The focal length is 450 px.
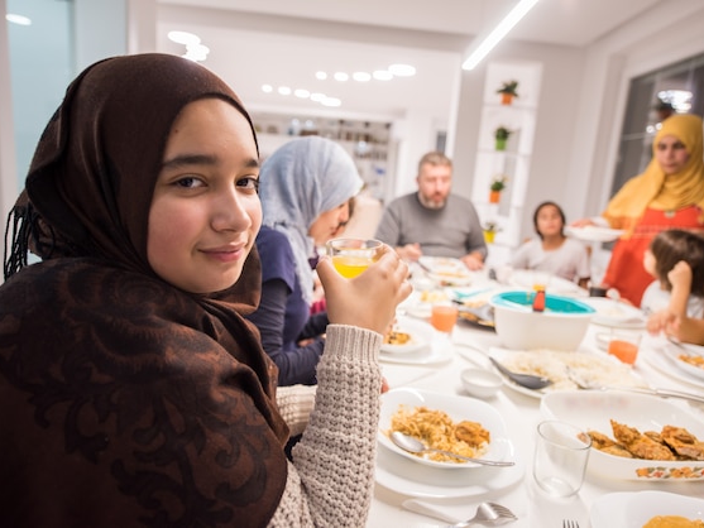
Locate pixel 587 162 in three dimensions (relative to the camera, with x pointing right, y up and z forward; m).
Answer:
(2.44, 1.06, 4.53)

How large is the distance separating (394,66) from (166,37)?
2601mm

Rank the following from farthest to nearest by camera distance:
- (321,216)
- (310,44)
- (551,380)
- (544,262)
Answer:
(310,44), (544,262), (321,216), (551,380)

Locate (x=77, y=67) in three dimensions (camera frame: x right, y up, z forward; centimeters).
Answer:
(-167, 120, 279)

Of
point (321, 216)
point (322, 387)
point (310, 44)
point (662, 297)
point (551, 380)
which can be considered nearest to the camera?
point (322, 387)

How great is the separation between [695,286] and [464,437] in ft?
6.38

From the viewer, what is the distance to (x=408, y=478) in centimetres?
86

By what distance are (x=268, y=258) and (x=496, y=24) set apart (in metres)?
1.92

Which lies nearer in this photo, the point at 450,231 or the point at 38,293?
the point at 38,293

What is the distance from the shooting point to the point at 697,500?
75 cm

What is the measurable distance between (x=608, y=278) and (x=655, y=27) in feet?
7.41

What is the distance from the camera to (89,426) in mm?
554

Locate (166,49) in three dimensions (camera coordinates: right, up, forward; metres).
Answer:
(-2.18, 2.53, 5.34)

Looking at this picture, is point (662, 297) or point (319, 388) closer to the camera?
point (319, 388)

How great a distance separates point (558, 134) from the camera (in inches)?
188

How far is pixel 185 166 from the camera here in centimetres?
65

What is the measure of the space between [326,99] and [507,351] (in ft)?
27.9

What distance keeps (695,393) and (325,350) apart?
1.25 meters

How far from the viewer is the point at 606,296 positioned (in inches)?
96.4

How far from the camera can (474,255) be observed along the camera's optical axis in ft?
11.4

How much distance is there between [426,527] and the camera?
2.45ft

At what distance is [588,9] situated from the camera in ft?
12.1

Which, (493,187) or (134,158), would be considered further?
(493,187)
